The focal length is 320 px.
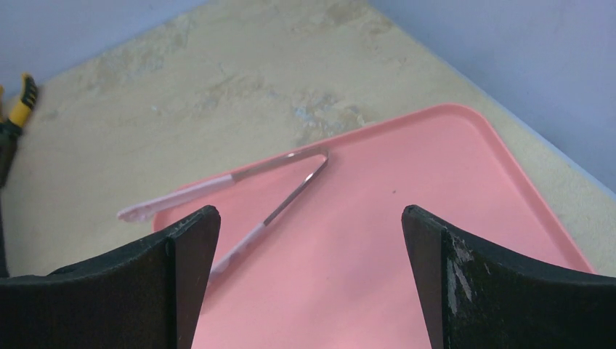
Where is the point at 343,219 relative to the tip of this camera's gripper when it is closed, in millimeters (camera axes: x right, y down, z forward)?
(26, 17, 111)

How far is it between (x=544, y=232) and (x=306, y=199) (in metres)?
0.185

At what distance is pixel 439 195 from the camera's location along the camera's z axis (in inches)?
10.24

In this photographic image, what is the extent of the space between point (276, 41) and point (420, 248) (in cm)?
32.7

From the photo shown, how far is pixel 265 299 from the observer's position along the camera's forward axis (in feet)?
0.784

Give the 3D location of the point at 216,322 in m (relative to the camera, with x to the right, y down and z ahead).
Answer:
(-0.074, 0.107, 0.236)

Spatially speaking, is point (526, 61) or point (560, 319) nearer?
point (560, 319)

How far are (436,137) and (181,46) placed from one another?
1.075 ft

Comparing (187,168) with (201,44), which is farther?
(201,44)

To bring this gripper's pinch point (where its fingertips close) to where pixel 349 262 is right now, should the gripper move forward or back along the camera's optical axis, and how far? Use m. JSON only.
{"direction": "forward", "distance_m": 0.094}

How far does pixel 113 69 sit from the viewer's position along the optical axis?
394mm

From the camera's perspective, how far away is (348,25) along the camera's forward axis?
374 millimetres

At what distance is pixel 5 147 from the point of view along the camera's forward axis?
0.342 metres

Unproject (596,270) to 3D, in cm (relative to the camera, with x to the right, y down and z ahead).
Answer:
(19.9, 6.4, 22.0)

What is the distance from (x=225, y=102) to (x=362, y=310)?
24.8cm

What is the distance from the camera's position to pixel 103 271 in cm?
7.3

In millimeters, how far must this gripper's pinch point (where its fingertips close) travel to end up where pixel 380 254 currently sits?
116

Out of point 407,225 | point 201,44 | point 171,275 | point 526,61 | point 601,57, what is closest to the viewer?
point 171,275

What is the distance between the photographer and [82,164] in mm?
327

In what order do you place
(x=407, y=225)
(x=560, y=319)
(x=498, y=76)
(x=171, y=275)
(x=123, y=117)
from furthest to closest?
1. (x=123, y=117)
2. (x=498, y=76)
3. (x=407, y=225)
4. (x=171, y=275)
5. (x=560, y=319)

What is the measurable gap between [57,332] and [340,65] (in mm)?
333

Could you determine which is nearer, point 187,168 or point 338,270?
point 338,270

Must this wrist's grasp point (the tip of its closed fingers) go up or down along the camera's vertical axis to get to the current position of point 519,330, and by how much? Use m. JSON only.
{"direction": "down", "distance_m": 0.017}

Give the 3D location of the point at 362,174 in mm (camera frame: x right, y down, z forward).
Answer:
(43, -5, 278)

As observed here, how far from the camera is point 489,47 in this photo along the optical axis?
299mm

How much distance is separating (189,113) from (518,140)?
0.325 meters

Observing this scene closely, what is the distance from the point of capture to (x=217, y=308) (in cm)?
24.0
